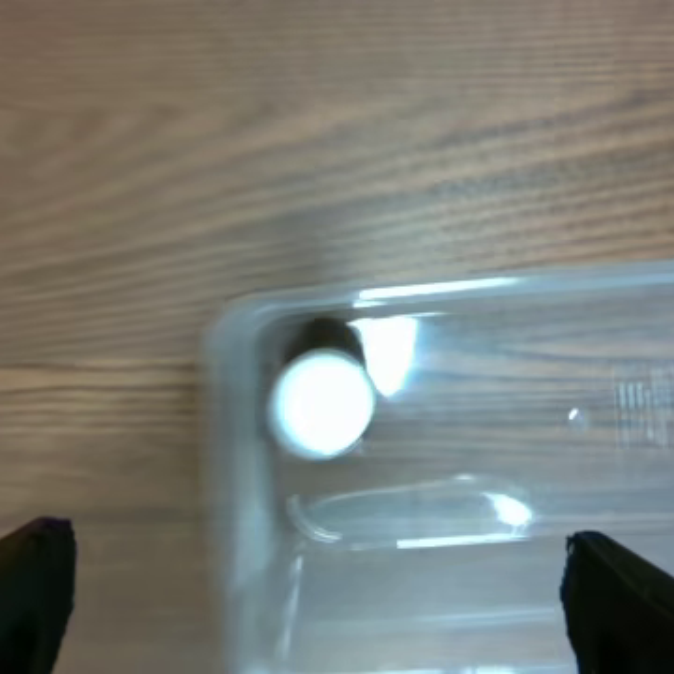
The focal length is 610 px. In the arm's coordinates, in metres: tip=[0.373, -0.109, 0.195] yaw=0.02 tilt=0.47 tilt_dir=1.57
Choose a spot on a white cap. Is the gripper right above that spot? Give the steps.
White cap: at (324, 399)
Going straight down, the gripper lands at: (312, 456)
Offset right in the image ≈ 0.003 m
Offset up in the image ≈ 0.016 m
Image right, in the arm's axes = (cos(yaw), sin(yaw)) = (cos(0.02), sin(0.02)) = (1.000, 0.020)
Image up, in the arm's axes = (-sin(yaw), cos(yaw)) = (-0.020, 1.000)
Move = offset right × image right + offset up × image up = 0.003 × (1.000, 0.020) + 0.016 × (-0.020, 1.000) = (0.003, 0.016) m
Goal = tip + move = (0.373, -0.109) + (0.003, 0.016) = (0.376, -0.093) m
Length of the move = √(0.003² + 0.016²) = 0.016 m
Lined up (within 0.02 m)? 0.016 < 0.02, so yes
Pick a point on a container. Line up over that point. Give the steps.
Container: at (658, 403)
Going straight down, the gripper lands at: (312, 456)
Offset right in the image ≈ 0.167 m
Offset up in the image ≈ 0.005 m
Image right, in the arm's axes = (cos(yaw), sin(yaw)) = (cos(0.02), sin(0.02)) = (1.000, 0.020)
Image up, in the arm's axes = (-sin(yaw), cos(yaw)) = (-0.020, 1.000)
Move = offset right × image right + offset up × image up = 0.167 × (1.000, 0.020) + 0.005 × (-0.020, 1.000) = (0.167, 0.008) m
Goal = tip + move = (0.373, -0.109) + (0.167, 0.008) = (0.540, -0.101) m
Length of the move = √(0.167² + 0.008²) = 0.167 m
Lined up to begin with (within 0.02 m)? 0.167 ≥ 0.02, so no
